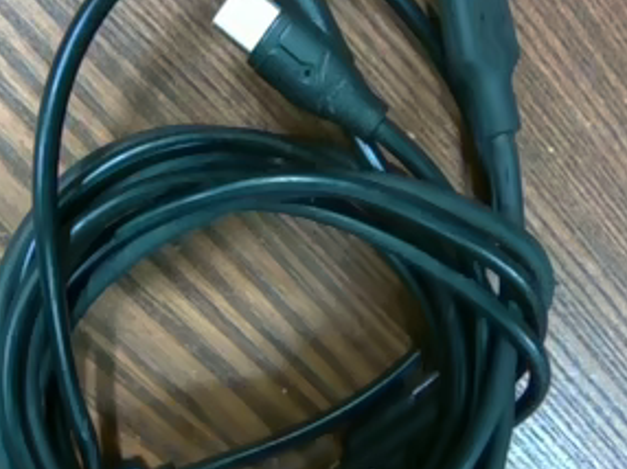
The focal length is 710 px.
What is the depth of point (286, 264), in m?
0.13
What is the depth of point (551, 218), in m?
0.14
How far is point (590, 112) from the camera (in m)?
0.13
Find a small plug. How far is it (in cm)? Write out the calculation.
Position in the image: (301, 60)
Edge pixels: (226, 2), (378, 124)
Span in the image = √((378 − 226)² + (124 − 2)²) = 195 px
True span ≈ 3.2 cm
Depth = focal length × true span ÷ span in the image = 710 × 3.2 ÷ 195 = 11.7 cm
